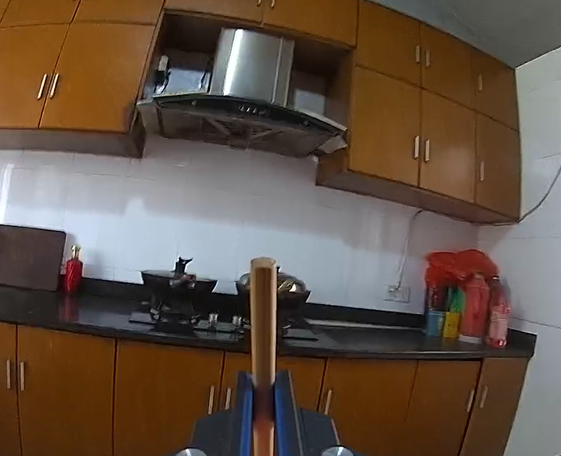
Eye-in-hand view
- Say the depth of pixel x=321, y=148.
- 1733 mm
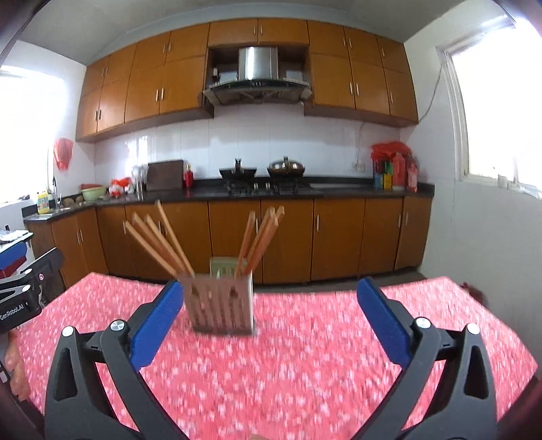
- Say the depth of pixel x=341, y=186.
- 1849 mm
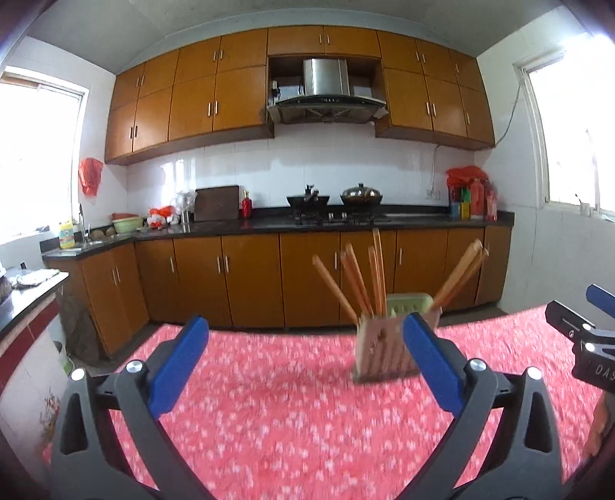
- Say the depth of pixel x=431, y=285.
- 1467 mm
